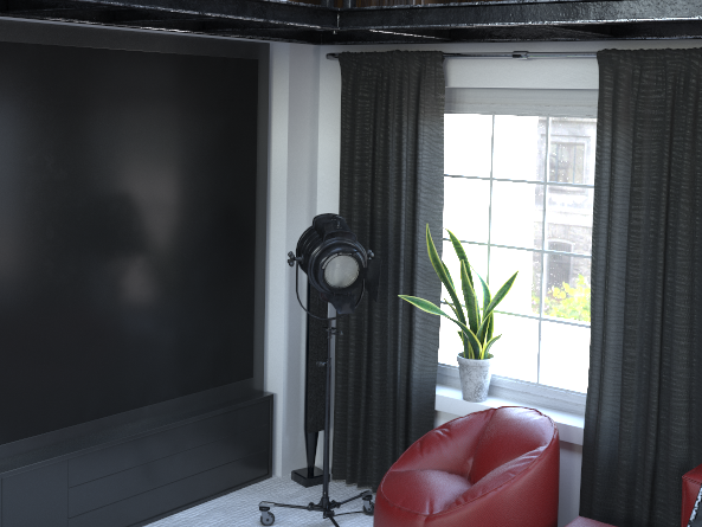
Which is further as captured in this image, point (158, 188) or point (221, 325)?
point (221, 325)

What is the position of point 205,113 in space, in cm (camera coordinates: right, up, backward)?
(-75, 78, -542)

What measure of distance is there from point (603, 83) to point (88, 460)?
9.69 ft

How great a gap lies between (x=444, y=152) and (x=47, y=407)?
2.35m

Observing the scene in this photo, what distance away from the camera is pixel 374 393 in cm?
569

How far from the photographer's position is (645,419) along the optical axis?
15.6ft

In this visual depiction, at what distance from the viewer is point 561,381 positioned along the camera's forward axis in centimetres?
526

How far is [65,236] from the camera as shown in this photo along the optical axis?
486 cm

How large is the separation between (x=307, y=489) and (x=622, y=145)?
258cm

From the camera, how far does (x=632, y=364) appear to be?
15.5 feet

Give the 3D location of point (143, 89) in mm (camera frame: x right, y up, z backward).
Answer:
(-1006, 847, -5091)

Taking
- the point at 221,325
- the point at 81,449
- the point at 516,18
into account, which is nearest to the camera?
the point at 516,18

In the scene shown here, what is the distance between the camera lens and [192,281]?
18.0 feet

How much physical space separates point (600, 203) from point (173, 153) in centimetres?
212

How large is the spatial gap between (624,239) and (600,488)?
45.5 inches

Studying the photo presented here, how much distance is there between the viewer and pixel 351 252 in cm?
476

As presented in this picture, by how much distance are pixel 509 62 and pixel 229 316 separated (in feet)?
6.64

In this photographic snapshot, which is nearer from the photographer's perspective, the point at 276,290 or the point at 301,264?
the point at 301,264

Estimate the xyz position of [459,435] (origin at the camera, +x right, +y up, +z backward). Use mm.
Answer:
(517, -809, -5026)

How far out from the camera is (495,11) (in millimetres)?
4053

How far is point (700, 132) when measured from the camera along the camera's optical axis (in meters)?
4.43

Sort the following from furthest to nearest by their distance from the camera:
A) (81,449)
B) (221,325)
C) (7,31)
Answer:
(221,325), (81,449), (7,31)
